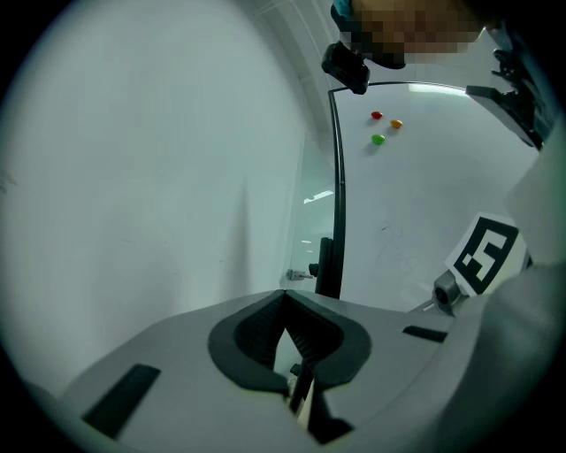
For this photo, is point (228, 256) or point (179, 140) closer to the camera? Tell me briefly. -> Comparing point (228, 256) and point (179, 140), the smaller distance from the camera belongs to point (179, 140).
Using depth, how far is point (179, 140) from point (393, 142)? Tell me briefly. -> Point (179, 140) and point (393, 142) are 57.5 centimetres apart.
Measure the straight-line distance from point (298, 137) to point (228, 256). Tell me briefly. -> Measured in 3D, the distance from point (298, 137) to point (228, 256) is 117.7 centimetres.
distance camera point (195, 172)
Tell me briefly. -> Point (195, 172) lies at roughly 37.5 centimetres from the camera.
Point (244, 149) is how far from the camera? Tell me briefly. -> Measured from the camera, point (244, 149) is 56.0 centimetres away.
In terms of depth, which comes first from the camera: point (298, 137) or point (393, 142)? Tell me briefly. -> Of point (298, 137) and point (393, 142), the camera is closer to point (393, 142).
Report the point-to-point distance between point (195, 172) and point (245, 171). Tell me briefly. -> The distance of point (195, 172) from point (245, 171) is about 24.1 centimetres.
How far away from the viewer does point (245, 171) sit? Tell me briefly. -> The estimated depth of point (245, 171) from the camera is 57.3 centimetres.
